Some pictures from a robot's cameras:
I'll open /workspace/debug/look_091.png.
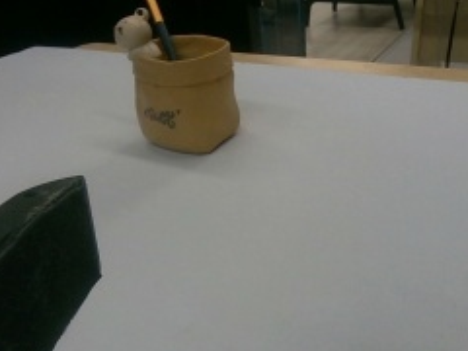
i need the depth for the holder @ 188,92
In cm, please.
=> Roughly 31.4 centimeters.
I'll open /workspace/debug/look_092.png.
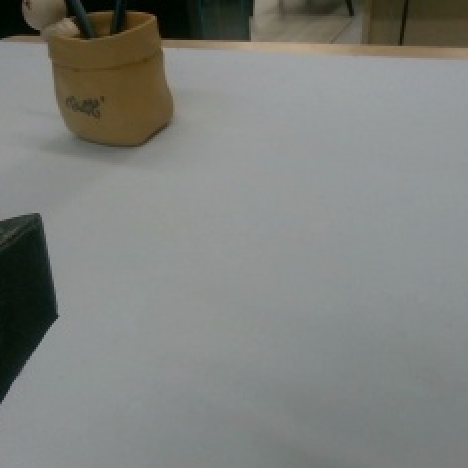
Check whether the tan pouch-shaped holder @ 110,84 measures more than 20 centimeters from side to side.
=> no
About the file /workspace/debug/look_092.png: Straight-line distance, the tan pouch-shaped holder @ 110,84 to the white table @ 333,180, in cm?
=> Estimated: 15.9 centimeters.
